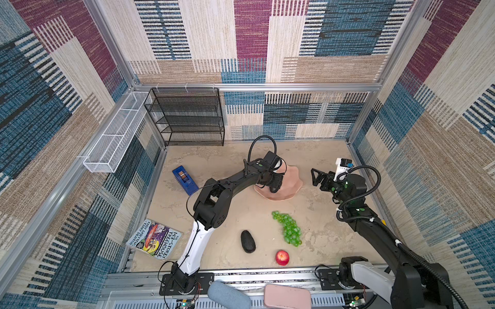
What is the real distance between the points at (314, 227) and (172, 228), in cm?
63.9
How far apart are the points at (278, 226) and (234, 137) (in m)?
0.615
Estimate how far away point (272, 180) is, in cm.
88.2
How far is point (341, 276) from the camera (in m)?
0.703
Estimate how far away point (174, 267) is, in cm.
65.5
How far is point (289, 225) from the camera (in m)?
0.864
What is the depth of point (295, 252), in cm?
81.7
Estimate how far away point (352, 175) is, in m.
0.664
